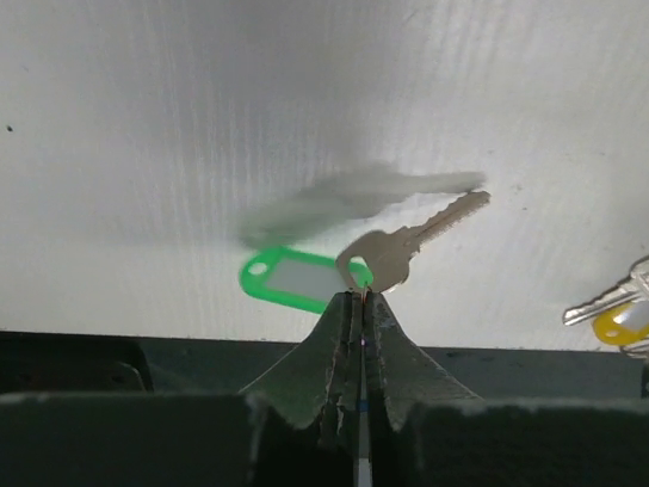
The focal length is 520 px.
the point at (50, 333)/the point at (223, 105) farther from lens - The point at (50, 333)
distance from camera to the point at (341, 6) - 120 millimetres
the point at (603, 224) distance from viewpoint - 171 millimetres
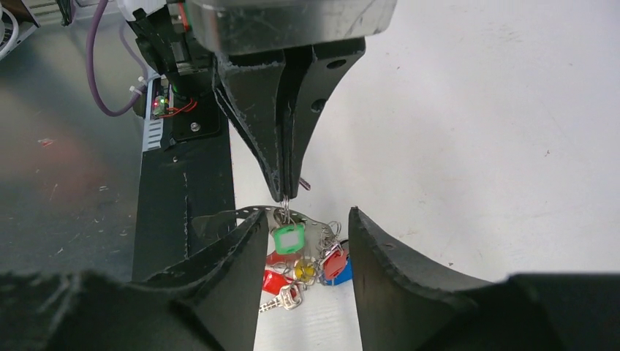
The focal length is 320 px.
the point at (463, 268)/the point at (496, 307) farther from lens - The point at (463, 268)
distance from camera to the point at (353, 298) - 338 millimetres
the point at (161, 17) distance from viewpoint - 375 millimetres
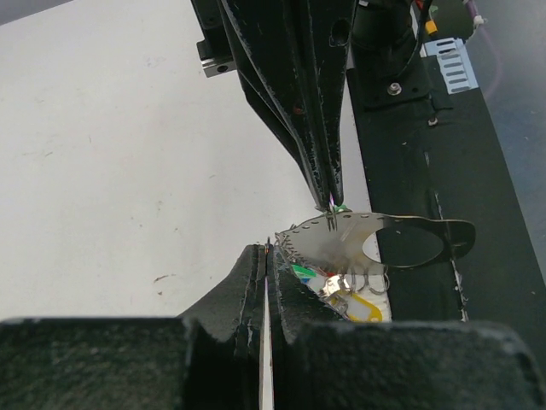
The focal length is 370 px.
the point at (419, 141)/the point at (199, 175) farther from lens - The point at (199, 175)
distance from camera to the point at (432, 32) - 407 millimetres
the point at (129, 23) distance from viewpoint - 540 millimetres
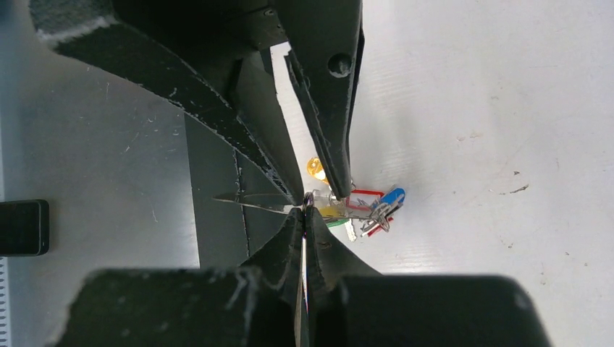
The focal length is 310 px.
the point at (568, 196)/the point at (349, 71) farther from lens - The point at (568, 196)
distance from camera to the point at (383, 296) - 31 millimetres
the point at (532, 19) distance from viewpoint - 309 millimetres
